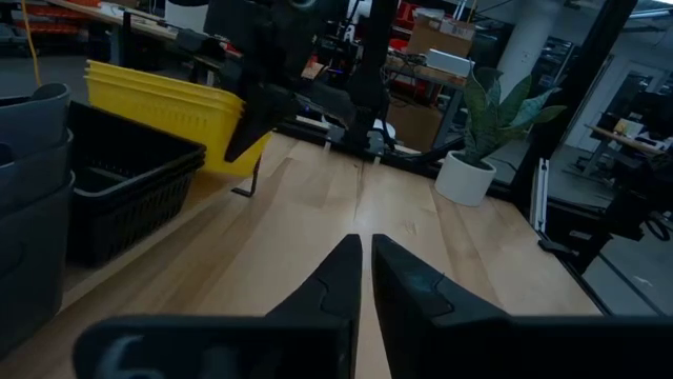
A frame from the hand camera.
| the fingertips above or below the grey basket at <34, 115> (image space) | below |
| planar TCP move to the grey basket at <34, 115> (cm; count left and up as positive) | 14, 4 |
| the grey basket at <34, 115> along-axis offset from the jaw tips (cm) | 5 |
